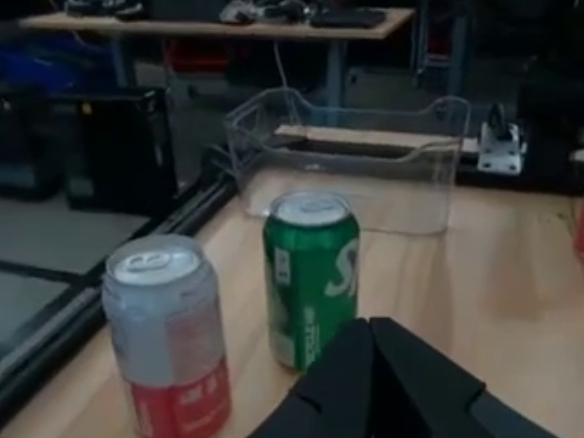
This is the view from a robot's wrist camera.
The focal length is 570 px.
Query: Okay, the point at 476,402 versus the point at 21,25: which one's closer to the camera?
A: the point at 476,402
B: the point at 21,25
Result: A
Query: Say the depth of the point at 342,391.
A: 0.073 m
B: 0.110 m
Result: A
Query: How far would I have to move to get from the point at 121,307 to the point at 16,278 in a straight line?
A: 2.134 m
B: 3.193 m
Result: A
Query: Tell which is farther away: the point at 16,278 or the point at 271,63.
A: the point at 16,278
B: the point at 271,63
Result: B
Query: What's the depth to the point at 206,311?
A: 0.083 m
B: 0.043 m
C: 0.314 m
D: 0.161 m
Result: C
